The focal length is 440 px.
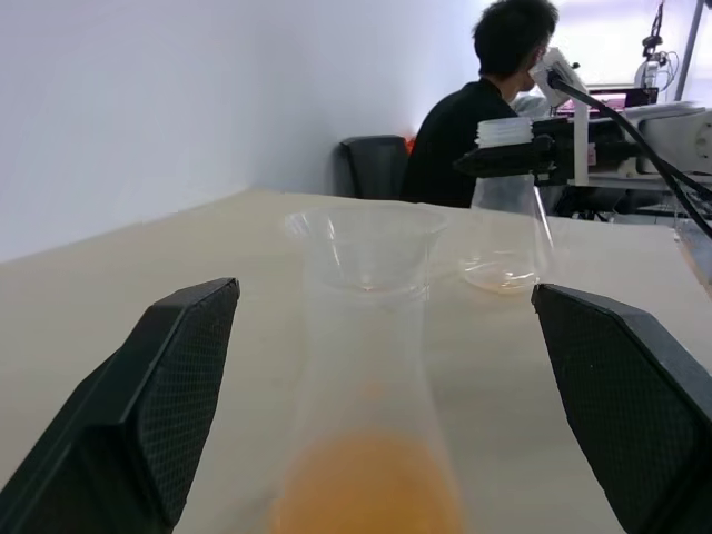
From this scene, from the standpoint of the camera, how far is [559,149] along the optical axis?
1.048ft

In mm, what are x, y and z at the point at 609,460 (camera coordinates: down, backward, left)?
(31, -71, -42)

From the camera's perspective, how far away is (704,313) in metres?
0.40

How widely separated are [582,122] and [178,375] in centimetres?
32.0

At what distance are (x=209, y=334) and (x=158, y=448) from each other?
0.02 metres

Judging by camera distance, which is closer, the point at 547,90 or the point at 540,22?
the point at 547,90

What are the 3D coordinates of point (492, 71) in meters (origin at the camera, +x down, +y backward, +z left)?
(-0.465, -1.025, -0.321)

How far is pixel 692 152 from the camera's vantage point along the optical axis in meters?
0.28

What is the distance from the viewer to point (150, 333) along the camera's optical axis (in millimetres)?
68

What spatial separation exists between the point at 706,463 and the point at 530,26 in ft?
3.73

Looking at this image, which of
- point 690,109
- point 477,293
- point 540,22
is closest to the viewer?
point 690,109

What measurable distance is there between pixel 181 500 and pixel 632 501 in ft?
0.23

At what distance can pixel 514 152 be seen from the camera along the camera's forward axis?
329mm

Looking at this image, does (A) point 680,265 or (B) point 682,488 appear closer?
(B) point 682,488

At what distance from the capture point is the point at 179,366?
68mm

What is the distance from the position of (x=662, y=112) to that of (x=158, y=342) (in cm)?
35.0

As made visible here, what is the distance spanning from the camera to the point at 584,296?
87 mm

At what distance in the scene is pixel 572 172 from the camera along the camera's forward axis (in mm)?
319

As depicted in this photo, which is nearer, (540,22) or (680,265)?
(680,265)

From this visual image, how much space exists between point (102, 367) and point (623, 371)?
7.9 cm

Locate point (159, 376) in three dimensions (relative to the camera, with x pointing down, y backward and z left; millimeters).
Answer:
(15, -62, 28)

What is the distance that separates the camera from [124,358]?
0.06 meters

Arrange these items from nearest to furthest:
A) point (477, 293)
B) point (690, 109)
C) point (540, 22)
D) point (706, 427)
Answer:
point (706, 427) → point (690, 109) → point (477, 293) → point (540, 22)
